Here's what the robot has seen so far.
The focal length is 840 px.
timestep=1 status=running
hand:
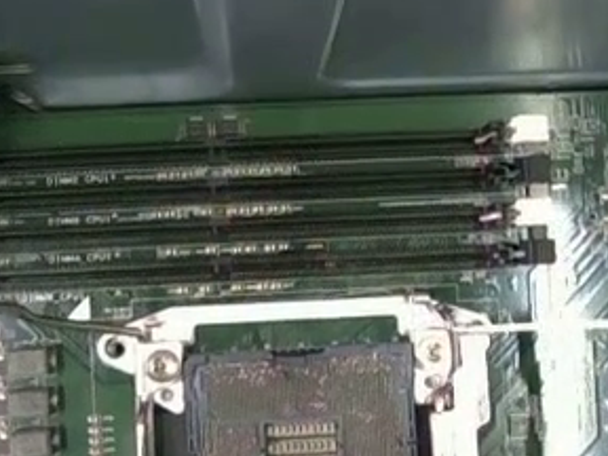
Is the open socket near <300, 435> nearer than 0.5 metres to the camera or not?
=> Yes
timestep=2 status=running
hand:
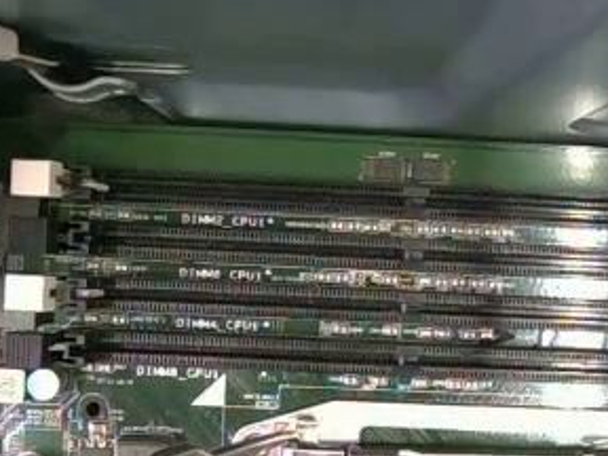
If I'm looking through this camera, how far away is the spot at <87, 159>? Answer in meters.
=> 0.166 metres
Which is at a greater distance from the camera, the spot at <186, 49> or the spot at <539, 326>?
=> The spot at <539, 326>
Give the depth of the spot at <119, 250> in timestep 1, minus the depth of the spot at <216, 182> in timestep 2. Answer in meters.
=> 0.052 metres
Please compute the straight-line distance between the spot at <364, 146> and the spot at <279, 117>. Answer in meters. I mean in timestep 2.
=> 0.018 metres
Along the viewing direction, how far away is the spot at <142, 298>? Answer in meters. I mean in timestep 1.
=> 0.218 metres
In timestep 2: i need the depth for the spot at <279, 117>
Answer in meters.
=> 0.166 metres
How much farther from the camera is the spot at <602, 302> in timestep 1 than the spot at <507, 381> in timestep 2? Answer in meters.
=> 0.058 metres
